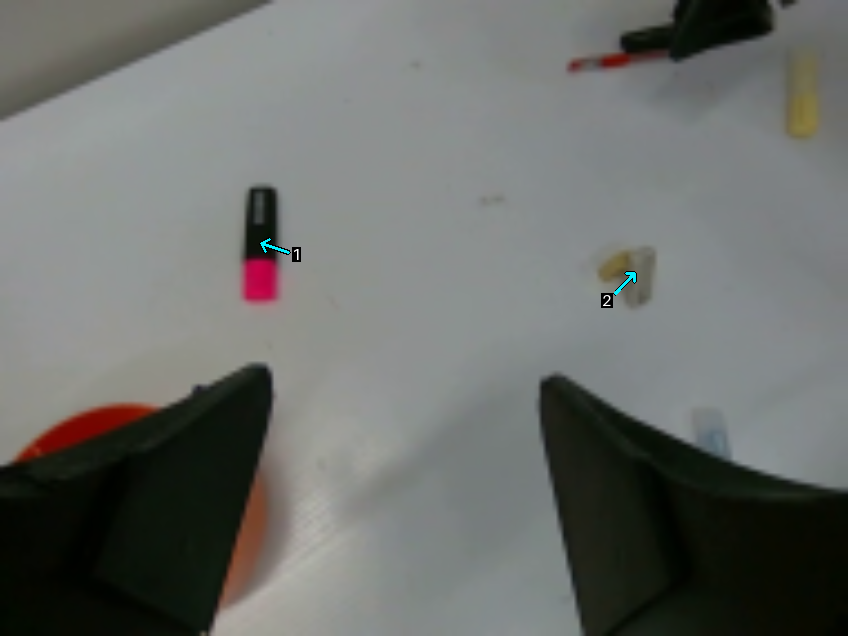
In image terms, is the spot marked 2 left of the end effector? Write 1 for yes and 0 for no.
0
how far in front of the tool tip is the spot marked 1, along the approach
about 0.248 metres
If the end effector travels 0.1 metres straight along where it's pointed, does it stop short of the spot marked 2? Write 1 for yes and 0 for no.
1
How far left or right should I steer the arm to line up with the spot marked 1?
left: 0.134 metres
